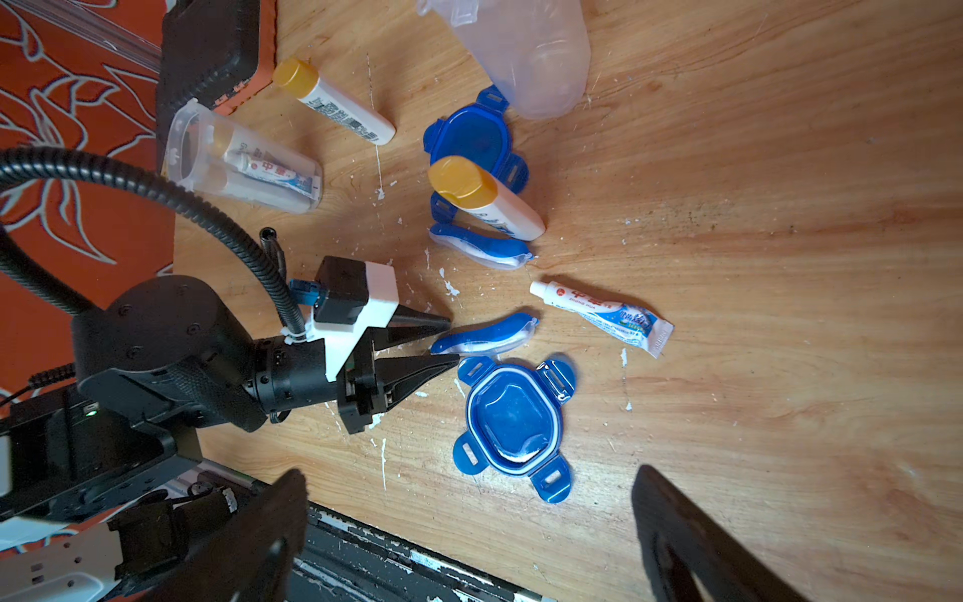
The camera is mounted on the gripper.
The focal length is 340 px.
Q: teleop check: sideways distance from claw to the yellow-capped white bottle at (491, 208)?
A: 1.1 centimeters to the right
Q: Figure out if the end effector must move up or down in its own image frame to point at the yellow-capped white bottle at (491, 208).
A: Up
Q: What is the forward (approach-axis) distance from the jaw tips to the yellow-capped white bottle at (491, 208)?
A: About 14.6 centimeters
